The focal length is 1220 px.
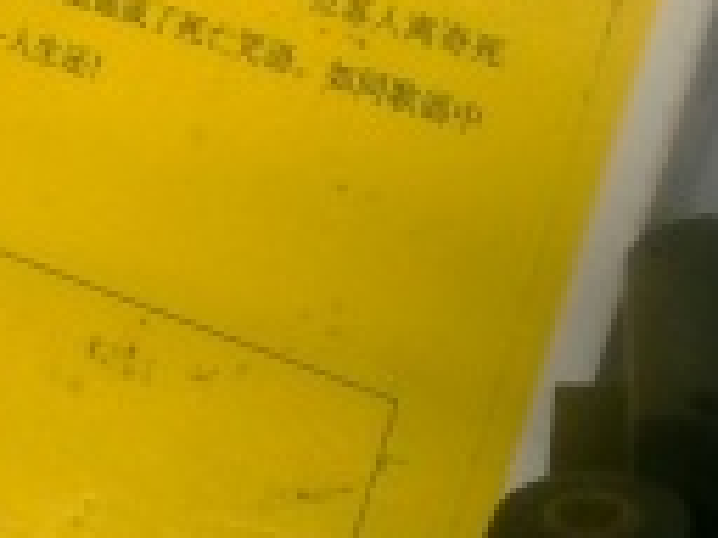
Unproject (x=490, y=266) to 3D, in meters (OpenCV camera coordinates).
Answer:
(0.011, 0.000, 0.103)

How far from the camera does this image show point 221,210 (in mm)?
117

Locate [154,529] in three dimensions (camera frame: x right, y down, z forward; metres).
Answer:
(-0.015, 0.020, 0.101)

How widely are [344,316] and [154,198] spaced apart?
0.02 meters

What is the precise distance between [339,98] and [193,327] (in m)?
0.02

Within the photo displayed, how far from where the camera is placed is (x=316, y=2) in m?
0.11

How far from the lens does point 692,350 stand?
7.4 cm

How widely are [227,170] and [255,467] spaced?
0.03 m

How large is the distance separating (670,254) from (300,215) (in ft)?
0.13

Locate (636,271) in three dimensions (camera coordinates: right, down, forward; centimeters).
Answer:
(2.0, 0.0, 8.5)

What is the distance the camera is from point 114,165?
12.1 cm

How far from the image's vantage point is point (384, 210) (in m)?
0.11

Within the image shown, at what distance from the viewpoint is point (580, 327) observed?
8.9 cm

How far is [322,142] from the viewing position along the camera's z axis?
0.371 feet

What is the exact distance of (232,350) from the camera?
10.5cm

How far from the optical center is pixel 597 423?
0.252 feet
